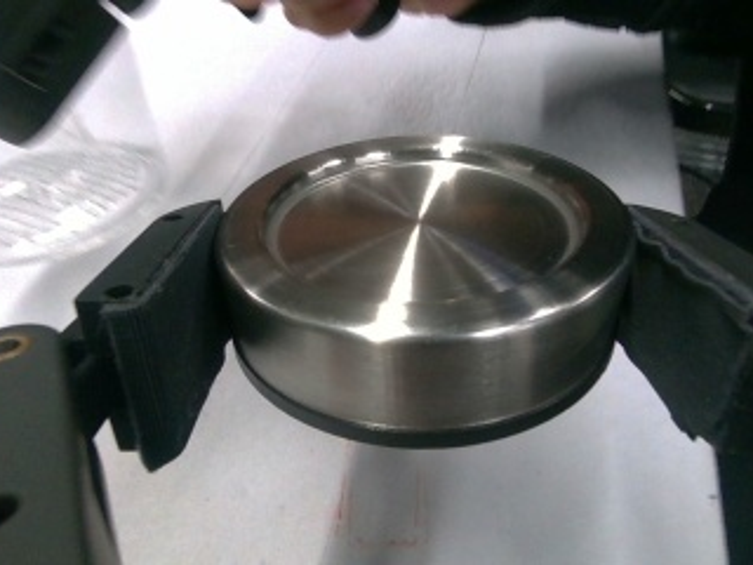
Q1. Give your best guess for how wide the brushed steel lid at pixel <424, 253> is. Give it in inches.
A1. Approx. 2.5 inches

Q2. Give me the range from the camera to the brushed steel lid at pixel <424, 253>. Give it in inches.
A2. Approx. 3.7 inches

